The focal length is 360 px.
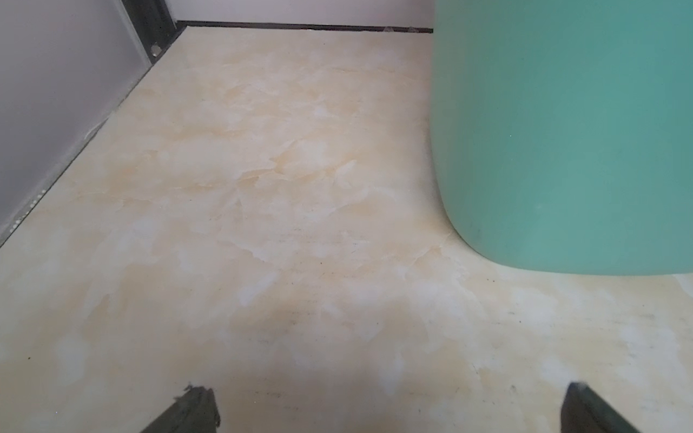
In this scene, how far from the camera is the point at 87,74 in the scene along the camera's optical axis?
36.2 centimetres

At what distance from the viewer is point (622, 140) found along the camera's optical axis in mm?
114

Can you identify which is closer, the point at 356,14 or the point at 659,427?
the point at 659,427

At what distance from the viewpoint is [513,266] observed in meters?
0.19

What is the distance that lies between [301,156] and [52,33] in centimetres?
24.9

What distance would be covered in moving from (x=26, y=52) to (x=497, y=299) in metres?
0.39

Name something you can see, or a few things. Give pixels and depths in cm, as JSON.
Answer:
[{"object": "bin", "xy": [646, 89], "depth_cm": 10.0}]

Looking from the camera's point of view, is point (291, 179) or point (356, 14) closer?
point (291, 179)

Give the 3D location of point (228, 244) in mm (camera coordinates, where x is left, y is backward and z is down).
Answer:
(68, -221, 15)

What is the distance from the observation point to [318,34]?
38.1cm

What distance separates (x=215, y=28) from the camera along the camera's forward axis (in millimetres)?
395

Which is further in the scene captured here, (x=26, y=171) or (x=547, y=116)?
(x=26, y=171)

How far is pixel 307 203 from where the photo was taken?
0.778 ft

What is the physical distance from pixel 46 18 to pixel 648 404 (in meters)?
0.48

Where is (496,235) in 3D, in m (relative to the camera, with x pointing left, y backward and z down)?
(-0.077, -0.177, 0.009)

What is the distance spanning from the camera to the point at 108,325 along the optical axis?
0.20 m

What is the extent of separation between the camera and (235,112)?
0.30m

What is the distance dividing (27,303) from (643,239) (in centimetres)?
30.9
